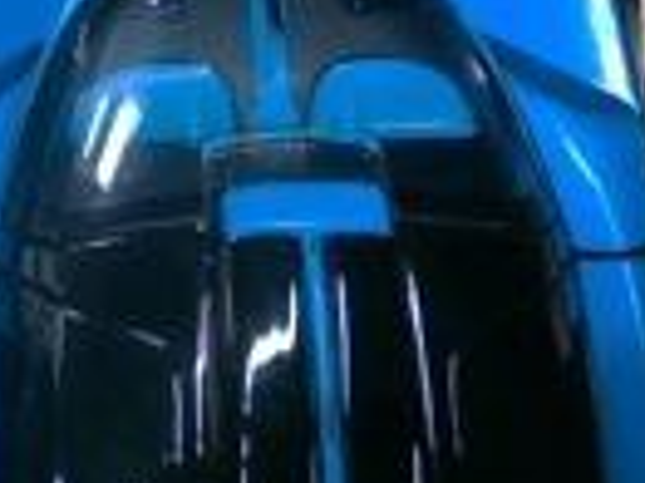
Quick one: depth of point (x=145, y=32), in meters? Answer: 0.081
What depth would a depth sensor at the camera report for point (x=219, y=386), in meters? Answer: 0.071
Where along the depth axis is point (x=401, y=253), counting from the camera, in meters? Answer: 0.076
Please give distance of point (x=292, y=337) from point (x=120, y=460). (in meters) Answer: 0.014
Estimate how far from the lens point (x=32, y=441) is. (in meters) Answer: 0.071
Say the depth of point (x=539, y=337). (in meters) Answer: 0.079
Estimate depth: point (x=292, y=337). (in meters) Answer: 0.072
